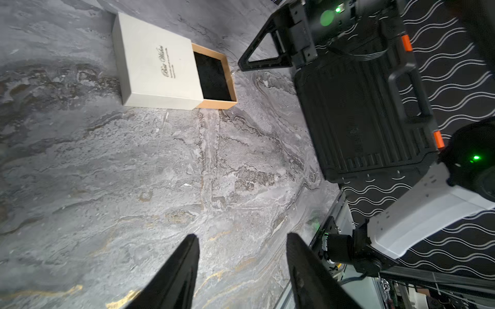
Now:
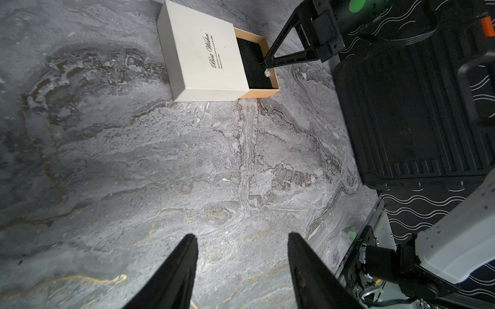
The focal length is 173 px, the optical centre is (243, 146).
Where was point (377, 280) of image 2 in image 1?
[339, 264]
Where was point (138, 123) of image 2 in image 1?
[92, 136]
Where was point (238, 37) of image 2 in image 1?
[195, 51]
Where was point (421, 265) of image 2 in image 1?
[372, 245]
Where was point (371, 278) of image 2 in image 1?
[333, 263]
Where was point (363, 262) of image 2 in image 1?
[325, 249]
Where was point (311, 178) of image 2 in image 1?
[274, 177]
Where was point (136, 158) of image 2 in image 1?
[91, 170]
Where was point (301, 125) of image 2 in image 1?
[263, 129]
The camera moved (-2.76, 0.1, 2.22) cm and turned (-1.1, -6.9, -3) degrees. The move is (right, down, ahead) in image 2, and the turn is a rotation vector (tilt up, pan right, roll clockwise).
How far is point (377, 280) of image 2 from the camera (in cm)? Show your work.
In image 1: (339, 264)
Lens distortion: small, but non-square pixels can throw off triangulation
Estimated depth ≈ 39.5 cm
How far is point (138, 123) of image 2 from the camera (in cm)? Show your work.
In image 1: (92, 136)
Lens distortion: small
Without the rotation = (92, 136) rotated by (1.1, 6.9, 3) degrees = (126, 127)
Disparity in x = 126 − 138 = -12 px
Pixels from centre = 126 − 243 = -117 px
Depth = (focal length × move right − pixels from centre × move ahead) ÷ disparity = (173 × (-2.76) − (-117) × 2.22) ÷ (-12) = (-477.48 − (-259.74)) ÷ (-12) = -217.74 ÷ (-12) = 18.1 cm
